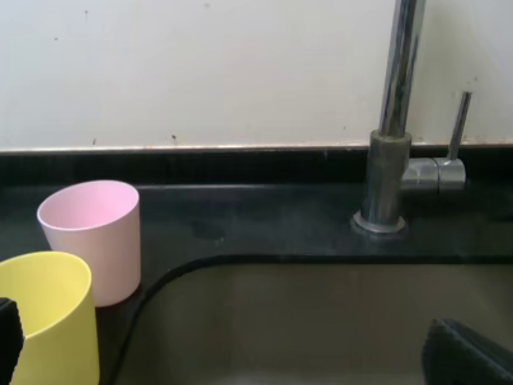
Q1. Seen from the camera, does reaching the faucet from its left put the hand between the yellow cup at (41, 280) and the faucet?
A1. yes

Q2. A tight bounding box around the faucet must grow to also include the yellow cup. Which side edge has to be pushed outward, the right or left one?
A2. left

